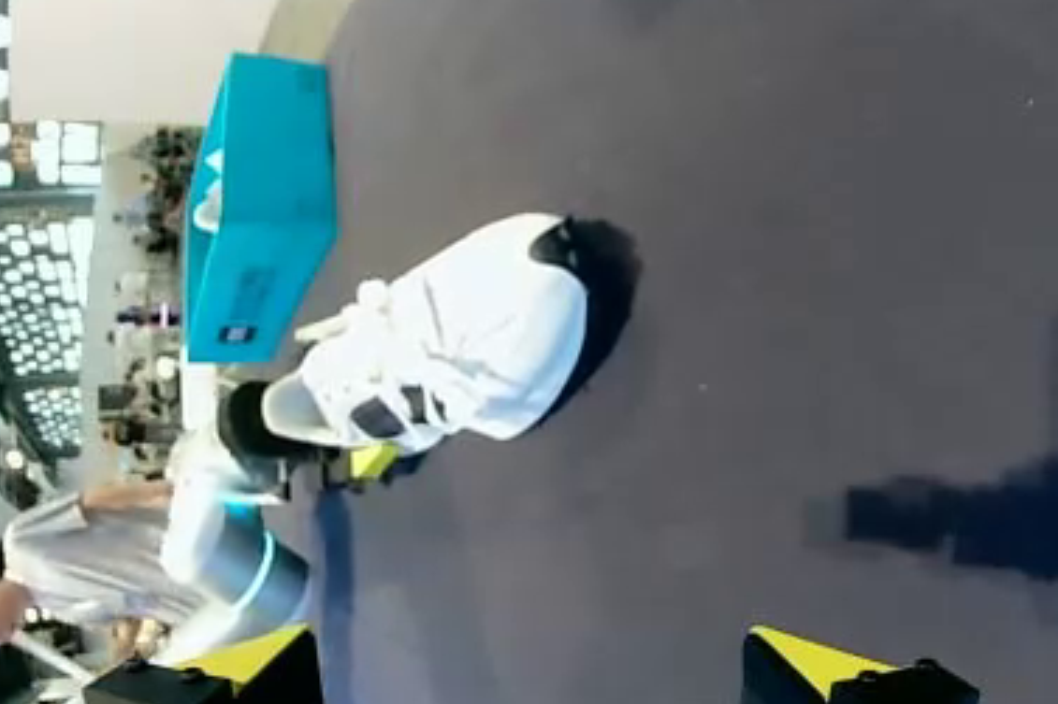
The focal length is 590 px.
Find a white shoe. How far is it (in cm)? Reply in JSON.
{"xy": [467, 343], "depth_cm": 30.1}
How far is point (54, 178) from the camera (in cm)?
460.0
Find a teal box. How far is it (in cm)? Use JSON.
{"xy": [248, 273], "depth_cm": 63.0}
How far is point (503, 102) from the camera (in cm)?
36.7
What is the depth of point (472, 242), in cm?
30.0
